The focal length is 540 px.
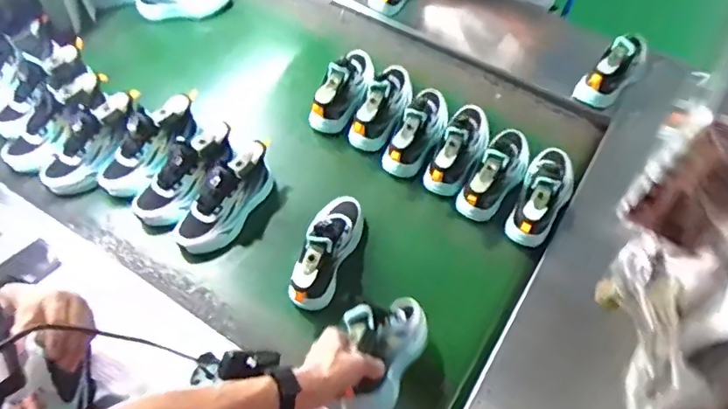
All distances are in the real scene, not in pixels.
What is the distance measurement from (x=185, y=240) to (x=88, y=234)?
182 millimetres

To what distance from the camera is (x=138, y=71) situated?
4.036ft

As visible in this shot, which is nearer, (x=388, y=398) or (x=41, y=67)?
(x=388, y=398)

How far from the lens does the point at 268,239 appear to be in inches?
38.60

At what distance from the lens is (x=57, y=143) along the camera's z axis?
1039mm

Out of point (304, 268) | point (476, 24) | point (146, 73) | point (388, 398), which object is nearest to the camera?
point (388, 398)

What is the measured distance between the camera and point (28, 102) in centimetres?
107.8

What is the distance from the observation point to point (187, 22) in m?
1.227

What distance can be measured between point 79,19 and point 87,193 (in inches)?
16.39

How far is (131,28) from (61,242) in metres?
0.471

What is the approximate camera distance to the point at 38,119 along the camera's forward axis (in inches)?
39.93

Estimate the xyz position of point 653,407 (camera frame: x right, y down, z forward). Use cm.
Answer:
(19.1, 13.4, 35.4)

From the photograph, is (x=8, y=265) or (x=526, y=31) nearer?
(x=8, y=265)

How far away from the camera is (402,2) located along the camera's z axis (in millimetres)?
1235

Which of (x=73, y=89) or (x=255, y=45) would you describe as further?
(x=255, y=45)

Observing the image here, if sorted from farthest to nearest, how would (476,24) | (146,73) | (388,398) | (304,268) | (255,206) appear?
(476,24), (146,73), (255,206), (304,268), (388,398)

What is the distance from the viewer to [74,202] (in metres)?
1.016

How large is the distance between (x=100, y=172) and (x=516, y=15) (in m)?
1.026

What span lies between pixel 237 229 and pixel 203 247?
6.8 centimetres

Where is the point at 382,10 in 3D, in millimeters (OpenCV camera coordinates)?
(43, -439, 1214)

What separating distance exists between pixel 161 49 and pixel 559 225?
944 millimetres

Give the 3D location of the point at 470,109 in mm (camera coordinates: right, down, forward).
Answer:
(213, -190, 1072)

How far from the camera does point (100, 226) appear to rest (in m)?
0.985
